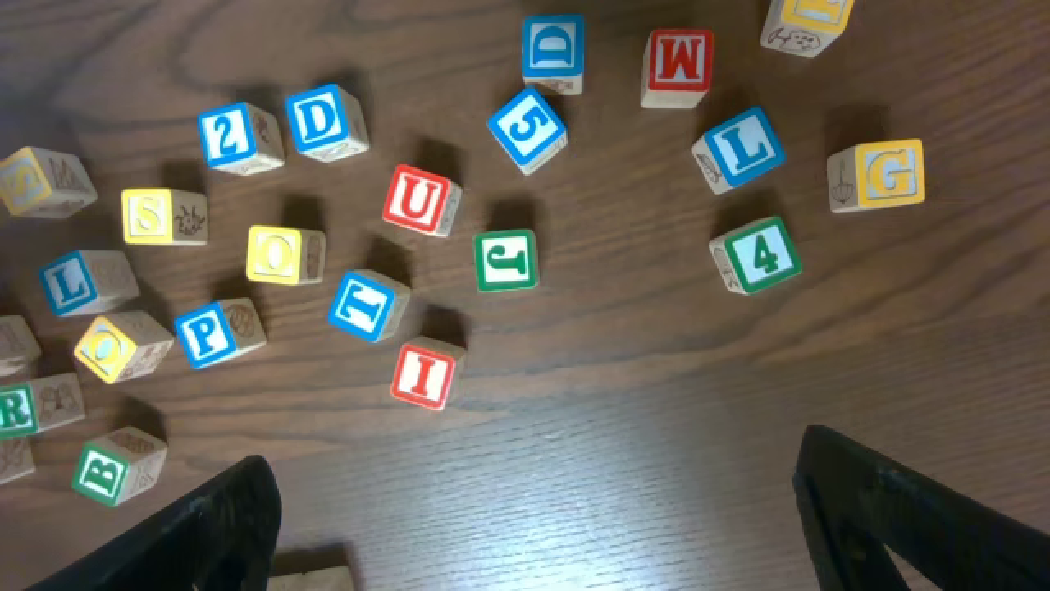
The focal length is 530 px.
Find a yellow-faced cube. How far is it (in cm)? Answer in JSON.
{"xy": [286, 248], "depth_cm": 28.3}
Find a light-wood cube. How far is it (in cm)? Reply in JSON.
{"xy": [122, 457], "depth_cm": 30.3}
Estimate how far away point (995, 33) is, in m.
0.267
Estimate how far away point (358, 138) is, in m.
0.288
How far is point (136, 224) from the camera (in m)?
0.293
